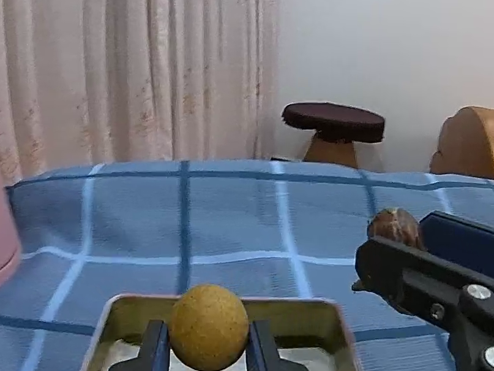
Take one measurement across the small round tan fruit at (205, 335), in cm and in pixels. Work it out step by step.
True span ≈ 2.6 cm
Edges: (194, 370), (222, 287)
Span in the image = √((222 − 194)² + (370 − 287)²) = 88 px
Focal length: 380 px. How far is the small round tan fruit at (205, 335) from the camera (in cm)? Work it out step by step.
Distance from the camera = focal length × true span ÷ span in the image = 380 × 2.6 ÷ 88 = 11.2 cm
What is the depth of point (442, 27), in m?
1.755
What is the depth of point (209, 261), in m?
0.350
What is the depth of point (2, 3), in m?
0.746
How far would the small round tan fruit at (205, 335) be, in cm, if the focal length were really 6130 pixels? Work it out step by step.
Distance from the camera = focal length × true span ÷ span in the image = 6130 × 2.6 ÷ 88 = 181.1 cm
